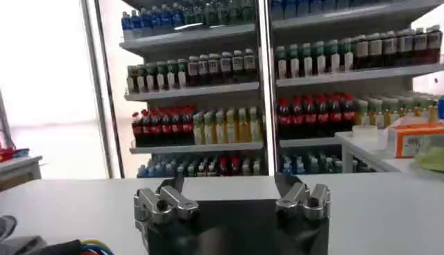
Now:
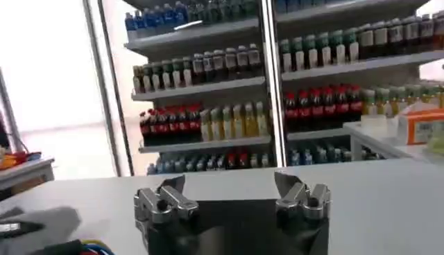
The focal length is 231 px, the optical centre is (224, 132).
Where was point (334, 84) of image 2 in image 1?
[327, 93]
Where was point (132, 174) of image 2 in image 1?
[122, 176]
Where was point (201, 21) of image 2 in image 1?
[198, 23]
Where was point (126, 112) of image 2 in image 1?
[119, 112]
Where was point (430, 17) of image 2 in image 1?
[424, 31]
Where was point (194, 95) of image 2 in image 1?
[188, 97]
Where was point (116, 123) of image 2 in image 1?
[108, 123]
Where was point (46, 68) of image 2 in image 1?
[40, 63]
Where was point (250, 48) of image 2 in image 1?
[246, 53]
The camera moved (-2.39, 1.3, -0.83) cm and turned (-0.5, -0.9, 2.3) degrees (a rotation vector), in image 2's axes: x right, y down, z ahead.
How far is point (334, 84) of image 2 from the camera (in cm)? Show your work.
Same point in image 1: (327, 93)
Lens distortion: small
With the camera's turn undone = (327, 93) rotated by (0.5, 0.9, -2.3) degrees = (330, 86)
Parallax in x = 330 - 334 = -4 px, too small to triangulate
Estimated depth: about 151.1 cm
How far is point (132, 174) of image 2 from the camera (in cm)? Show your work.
Same point in image 1: (122, 176)
Lens distortion: small
With the camera's turn undone = (122, 176) rotated by (0.5, 0.9, -2.3) degrees = (128, 178)
Parallax in x = 128 - 132 = -4 px, too small to triangulate
Estimated depth: about 151.7 cm
